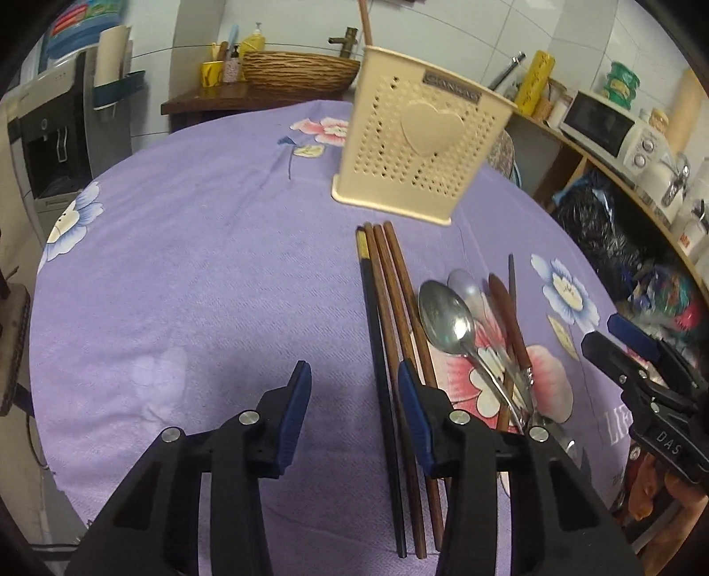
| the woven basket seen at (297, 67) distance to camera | 526 millimetres |
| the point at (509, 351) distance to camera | 187 millimetres |
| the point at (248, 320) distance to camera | 153 millimetres |
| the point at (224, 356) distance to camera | 134 millimetres |
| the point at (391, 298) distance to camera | 190 millimetres |
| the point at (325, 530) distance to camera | 91 millimetres |
